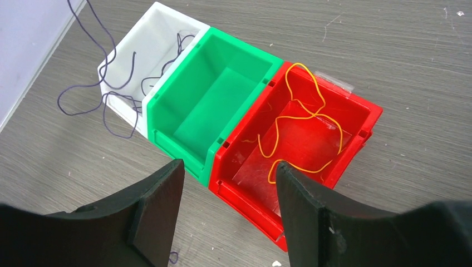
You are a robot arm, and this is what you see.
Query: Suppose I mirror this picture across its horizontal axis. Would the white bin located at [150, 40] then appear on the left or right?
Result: left
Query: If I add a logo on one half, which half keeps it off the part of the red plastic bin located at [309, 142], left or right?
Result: left
